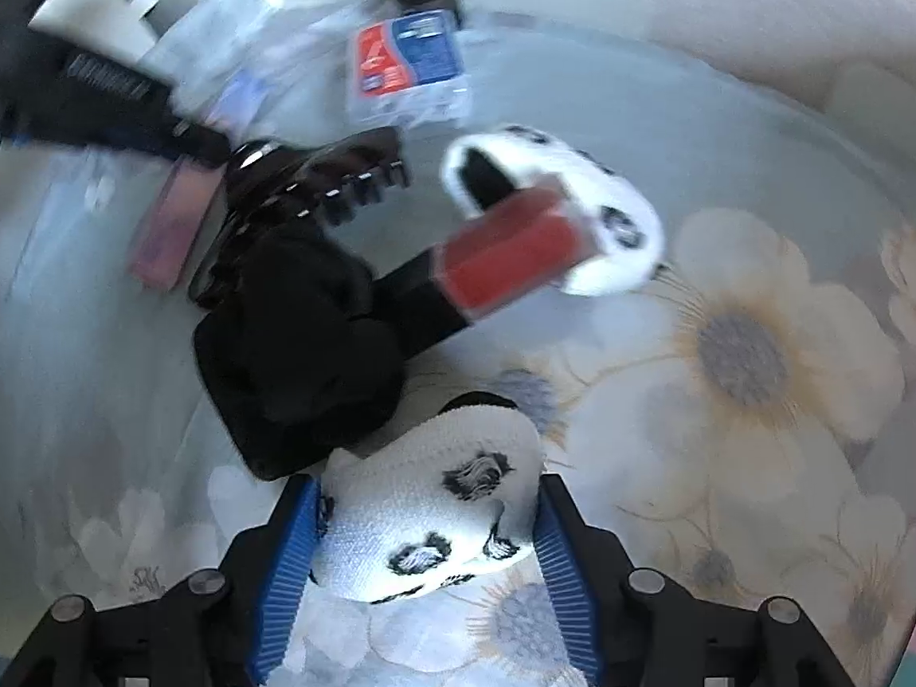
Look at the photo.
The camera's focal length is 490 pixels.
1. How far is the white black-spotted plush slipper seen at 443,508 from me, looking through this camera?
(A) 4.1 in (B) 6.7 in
A
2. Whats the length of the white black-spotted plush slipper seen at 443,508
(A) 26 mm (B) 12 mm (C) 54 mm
C
